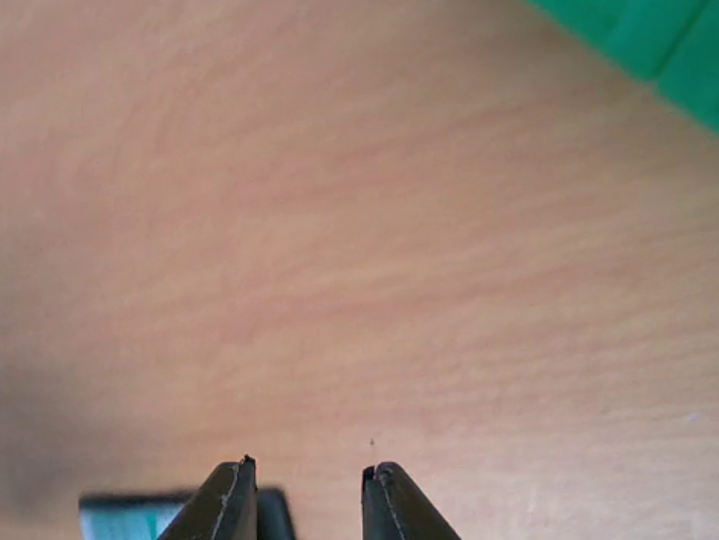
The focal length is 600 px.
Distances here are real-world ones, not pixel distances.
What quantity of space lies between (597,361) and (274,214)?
0.142 m

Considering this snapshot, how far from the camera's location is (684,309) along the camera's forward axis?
196 mm

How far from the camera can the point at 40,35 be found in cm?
33.2

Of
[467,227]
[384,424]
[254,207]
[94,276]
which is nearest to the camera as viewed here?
[467,227]

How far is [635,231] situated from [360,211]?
0.327 ft

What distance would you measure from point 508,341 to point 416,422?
1.99 inches

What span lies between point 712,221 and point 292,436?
18.3cm

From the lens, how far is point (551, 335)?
8.50 inches

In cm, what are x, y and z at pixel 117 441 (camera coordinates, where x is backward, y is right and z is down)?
(-33.0, -13.8, 9.8)

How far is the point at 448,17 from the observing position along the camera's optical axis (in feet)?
0.731

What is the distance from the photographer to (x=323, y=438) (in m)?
0.264

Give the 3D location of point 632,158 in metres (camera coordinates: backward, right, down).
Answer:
(-0.200, 0.087, -0.035)

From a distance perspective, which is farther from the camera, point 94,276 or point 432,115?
point 94,276

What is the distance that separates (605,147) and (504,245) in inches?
1.79

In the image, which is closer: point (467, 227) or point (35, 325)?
point (467, 227)

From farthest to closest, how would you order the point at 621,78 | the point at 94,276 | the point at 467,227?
the point at 94,276 → the point at 467,227 → the point at 621,78

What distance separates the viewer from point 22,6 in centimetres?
33.9

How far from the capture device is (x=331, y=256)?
0.834ft

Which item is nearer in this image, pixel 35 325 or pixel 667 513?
pixel 667 513

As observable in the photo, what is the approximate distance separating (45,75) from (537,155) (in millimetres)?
281

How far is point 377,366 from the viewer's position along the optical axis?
0.815 feet

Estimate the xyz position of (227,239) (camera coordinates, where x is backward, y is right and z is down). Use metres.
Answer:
(-0.280, -0.062, -0.014)

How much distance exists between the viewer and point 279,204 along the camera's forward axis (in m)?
0.264
